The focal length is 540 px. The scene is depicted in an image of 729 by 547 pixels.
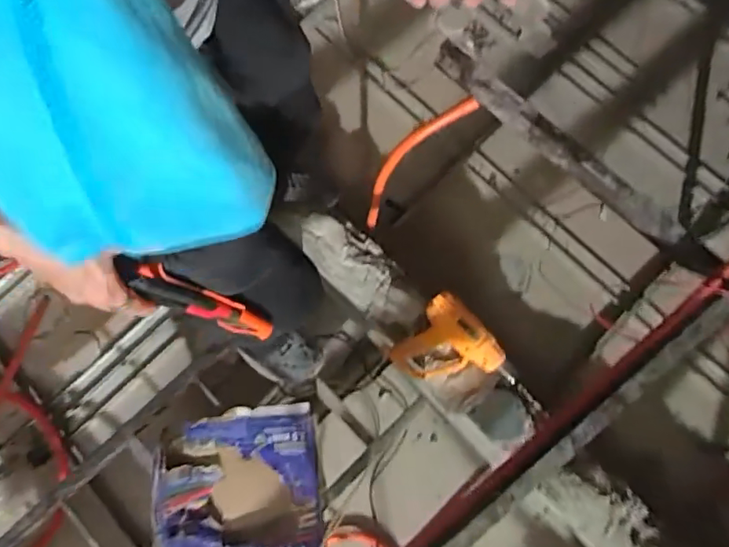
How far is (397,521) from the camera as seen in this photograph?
1386mm

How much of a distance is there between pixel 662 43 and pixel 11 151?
229.3 centimetres

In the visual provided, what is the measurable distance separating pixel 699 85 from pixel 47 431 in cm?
235.0

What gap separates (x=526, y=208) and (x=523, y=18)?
688 mm

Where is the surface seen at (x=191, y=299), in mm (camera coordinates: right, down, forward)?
(-168, 25, 519)

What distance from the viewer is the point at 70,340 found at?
1484mm

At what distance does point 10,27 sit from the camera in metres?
0.134

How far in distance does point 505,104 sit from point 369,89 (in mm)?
917

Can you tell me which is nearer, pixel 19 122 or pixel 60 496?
pixel 19 122

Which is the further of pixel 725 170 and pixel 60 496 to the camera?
pixel 725 170

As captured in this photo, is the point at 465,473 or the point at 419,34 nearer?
the point at 465,473

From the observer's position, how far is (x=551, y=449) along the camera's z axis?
0.761 m

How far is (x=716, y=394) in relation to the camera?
5.308 ft

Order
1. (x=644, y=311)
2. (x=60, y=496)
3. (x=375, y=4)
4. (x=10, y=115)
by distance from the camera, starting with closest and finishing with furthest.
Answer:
(x=10, y=115) → (x=60, y=496) → (x=644, y=311) → (x=375, y=4)

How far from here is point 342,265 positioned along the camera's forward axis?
1358 millimetres

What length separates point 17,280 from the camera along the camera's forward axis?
4.958ft

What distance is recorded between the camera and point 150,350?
1.474 meters

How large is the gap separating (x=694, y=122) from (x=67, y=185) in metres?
2.209

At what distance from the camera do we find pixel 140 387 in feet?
4.788

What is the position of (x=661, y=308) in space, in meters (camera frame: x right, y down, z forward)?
(0.850, 0.101, 1.619)

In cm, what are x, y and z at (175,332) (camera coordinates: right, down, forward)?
(-52.4, 16.3, 147.9)

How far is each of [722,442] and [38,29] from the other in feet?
6.786

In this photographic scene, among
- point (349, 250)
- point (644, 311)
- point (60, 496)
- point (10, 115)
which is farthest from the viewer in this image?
point (644, 311)
